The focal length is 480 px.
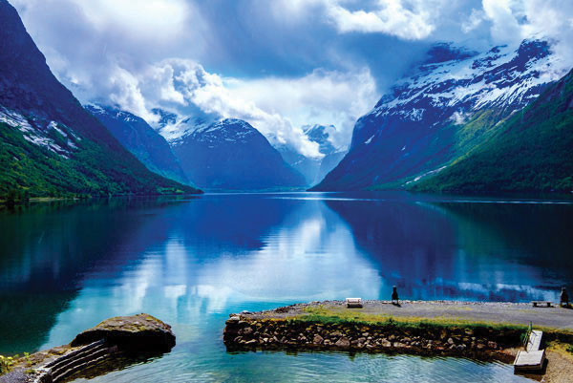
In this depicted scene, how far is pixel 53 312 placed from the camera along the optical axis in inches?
1785

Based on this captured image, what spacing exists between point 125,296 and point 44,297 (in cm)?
820

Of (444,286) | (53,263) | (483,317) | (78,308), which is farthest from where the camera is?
(53,263)

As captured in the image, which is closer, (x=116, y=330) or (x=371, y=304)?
(x=116, y=330)

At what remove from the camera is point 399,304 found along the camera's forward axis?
146 ft

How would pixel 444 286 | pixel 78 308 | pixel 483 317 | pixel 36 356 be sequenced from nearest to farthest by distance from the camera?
pixel 36 356 < pixel 483 317 < pixel 78 308 < pixel 444 286

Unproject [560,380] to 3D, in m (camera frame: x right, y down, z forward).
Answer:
(16.53, 11.42, 29.14)

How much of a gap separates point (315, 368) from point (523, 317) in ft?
60.9

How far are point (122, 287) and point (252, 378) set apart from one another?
31.3 meters

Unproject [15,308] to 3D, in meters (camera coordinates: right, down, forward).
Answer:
(-26.01, 11.29, 46.34)

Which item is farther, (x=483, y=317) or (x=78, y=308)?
(x=78, y=308)

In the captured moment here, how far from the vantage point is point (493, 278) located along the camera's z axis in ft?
201

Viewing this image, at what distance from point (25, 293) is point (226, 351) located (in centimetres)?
2931

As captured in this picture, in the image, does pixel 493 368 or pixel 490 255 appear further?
pixel 490 255

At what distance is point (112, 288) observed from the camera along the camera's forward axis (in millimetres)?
55781

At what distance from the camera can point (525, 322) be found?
3753 cm

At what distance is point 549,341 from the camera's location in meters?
34.8

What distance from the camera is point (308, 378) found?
30.7 metres

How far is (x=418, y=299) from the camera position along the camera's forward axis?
5062cm

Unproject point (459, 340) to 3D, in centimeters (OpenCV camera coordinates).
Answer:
(1283, 1102, 3569)

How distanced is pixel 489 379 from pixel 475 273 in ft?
120

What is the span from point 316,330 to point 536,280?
1411 inches

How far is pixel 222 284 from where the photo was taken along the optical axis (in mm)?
60250
